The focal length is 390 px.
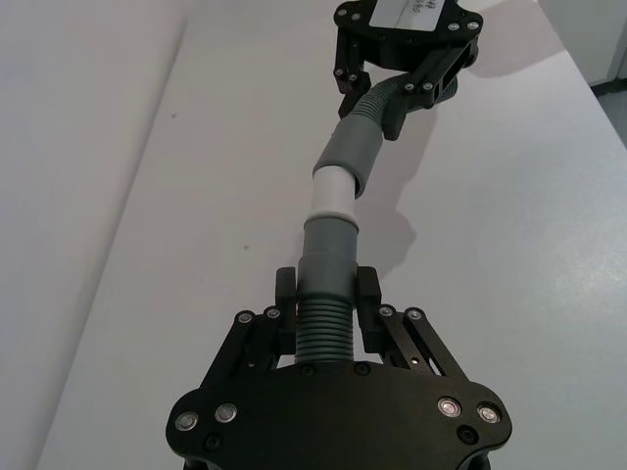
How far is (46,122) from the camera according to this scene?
1.132 ft

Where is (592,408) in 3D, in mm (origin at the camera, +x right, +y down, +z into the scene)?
(153, 94, 208)

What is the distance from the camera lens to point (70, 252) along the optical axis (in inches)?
13.83

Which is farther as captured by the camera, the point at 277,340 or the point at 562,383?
the point at 562,383

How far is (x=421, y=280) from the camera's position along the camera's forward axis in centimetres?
26.8

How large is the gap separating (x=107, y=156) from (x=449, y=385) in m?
0.418

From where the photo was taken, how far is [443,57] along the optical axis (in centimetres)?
19.5

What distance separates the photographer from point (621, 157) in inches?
10.90

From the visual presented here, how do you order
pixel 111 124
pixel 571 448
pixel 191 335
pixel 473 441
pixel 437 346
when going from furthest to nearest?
pixel 111 124, pixel 191 335, pixel 571 448, pixel 437 346, pixel 473 441

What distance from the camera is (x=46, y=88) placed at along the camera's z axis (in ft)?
1.141

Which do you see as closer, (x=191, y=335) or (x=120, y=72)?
(x=191, y=335)

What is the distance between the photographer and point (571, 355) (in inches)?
8.88

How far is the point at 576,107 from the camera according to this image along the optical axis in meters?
0.311

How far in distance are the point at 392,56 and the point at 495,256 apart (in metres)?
0.150

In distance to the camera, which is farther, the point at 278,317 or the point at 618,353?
the point at 618,353

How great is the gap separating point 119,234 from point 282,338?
29.8 centimetres

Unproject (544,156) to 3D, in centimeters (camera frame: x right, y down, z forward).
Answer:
(17.9, -6.2, 29.5)

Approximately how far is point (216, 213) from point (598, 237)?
0.296 m

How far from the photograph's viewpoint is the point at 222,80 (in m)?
0.473

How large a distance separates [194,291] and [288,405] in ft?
0.759

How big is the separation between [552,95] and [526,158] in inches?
2.89

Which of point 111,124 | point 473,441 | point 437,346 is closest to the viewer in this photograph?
point 473,441

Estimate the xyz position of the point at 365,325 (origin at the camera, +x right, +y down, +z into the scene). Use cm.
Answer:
(2.0, 3.3, 14.4)
